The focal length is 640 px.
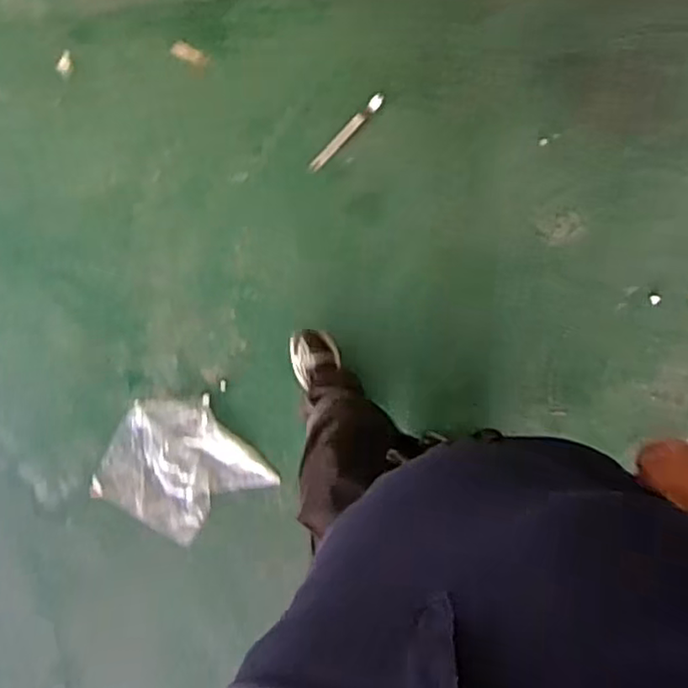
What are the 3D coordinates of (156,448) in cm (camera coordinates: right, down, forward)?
(-46.9, 26.2, 161.0)

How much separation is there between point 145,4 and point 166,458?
3.801ft

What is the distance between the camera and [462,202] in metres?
1.559

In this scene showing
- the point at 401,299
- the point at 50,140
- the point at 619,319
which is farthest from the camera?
the point at 50,140

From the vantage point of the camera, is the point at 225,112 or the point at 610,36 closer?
the point at 610,36

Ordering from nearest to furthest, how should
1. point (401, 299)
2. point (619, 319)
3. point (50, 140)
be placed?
point (619, 319)
point (401, 299)
point (50, 140)

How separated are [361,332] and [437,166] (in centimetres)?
44.5

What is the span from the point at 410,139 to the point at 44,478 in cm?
126.1

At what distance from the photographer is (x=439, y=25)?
1.557m

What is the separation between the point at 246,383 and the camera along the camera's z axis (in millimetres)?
1625

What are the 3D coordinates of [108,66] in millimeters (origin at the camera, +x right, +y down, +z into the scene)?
(-619, -732, 1697)

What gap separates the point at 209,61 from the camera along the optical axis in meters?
1.654

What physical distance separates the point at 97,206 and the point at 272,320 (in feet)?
1.823

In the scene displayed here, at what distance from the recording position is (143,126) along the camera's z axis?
1707 millimetres

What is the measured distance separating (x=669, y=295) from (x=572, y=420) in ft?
1.167

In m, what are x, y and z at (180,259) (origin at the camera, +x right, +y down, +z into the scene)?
(-0.413, -0.213, 1.627)

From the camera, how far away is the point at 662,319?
145.5cm

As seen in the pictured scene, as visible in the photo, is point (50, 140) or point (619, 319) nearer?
point (619, 319)

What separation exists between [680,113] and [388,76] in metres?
0.662

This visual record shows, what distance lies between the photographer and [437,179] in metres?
1.560

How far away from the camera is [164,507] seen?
1609 millimetres

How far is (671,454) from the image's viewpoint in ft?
2.349
